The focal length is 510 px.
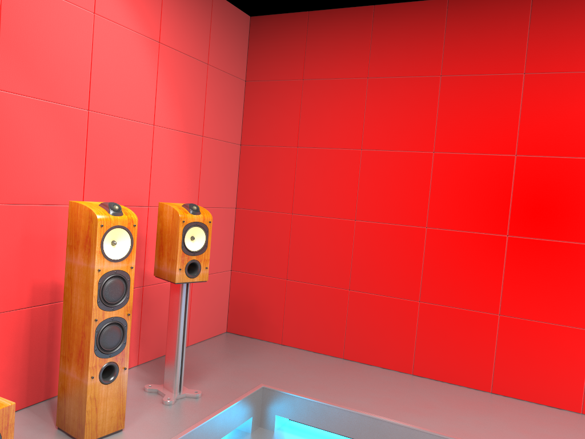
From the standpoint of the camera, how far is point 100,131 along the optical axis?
2.74 meters

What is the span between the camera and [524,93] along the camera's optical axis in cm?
310

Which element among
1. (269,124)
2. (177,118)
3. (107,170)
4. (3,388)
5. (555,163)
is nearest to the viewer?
(3,388)

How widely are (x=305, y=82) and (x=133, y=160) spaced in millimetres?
1451

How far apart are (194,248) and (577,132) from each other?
231 cm

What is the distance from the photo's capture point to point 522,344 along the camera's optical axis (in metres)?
3.12

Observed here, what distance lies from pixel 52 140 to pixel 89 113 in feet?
0.90

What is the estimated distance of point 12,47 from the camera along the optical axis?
225cm

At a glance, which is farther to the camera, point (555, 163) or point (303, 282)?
point (303, 282)

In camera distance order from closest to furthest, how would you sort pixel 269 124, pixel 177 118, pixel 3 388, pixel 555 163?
pixel 3 388 → pixel 555 163 → pixel 177 118 → pixel 269 124

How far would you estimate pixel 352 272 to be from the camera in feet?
11.8

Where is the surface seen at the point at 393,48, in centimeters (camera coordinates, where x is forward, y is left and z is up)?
(345, -69, 117)

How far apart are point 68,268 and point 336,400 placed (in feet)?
5.32

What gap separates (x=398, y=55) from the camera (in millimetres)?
3440

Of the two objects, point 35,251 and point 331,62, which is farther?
point 331,62

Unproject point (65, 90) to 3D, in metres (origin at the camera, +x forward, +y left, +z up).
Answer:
(2.52, 1.13, 0.64)

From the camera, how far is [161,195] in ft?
10.6

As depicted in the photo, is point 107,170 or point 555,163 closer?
point 107,170

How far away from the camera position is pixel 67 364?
226 cm

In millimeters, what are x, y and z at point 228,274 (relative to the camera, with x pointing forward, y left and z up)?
(4014, 509, -437)

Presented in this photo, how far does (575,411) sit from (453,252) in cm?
115

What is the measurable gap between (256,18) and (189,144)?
1.23 m

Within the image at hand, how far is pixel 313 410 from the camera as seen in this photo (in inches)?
113
